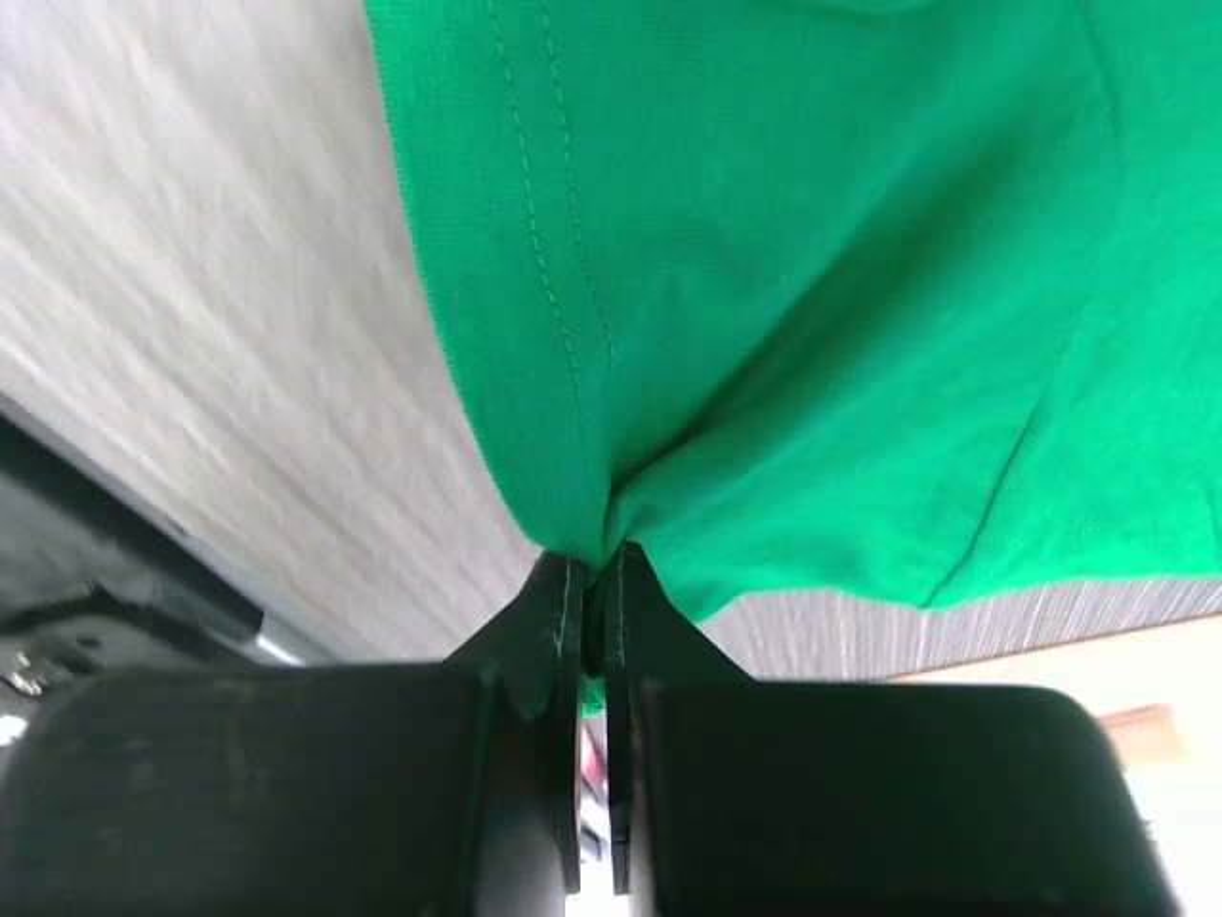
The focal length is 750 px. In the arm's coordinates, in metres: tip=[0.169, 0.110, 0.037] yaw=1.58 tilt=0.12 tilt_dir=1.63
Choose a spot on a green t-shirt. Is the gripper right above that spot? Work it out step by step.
Green t-shirt: at (821, 295)
Going straight down, the gripper lands at: (596, 515)
Offset right in the picture ≈ 0.044 m
Offset up in the picture ≈ 0.041 m
Picture right, in the arm's axes = (cos(yaw), sin(yaw)) = (cos(1.58), sin(1.58)) = (-0.009, 1.000)
Picture up, in the arm's axes = (-sin(yaw), cos(yaw)) = (-1.000, -0.009)
Move = offset right * picture right + offset up * picture up = 0.044 * (-0.009, 1.000) + 0.041 * (-1.000, -0.009) = (-0.041, 0.044) m
New position = tip + move = (0.169, 0.110) + (-0.041, 0.044) = (0.128, 0.154) m
Length of the move = sqrt((-0.041)^2 + 0.044^2) = 0.060 m
Lined up (within 0.02 m)? 0.060 >= 0.02, so no
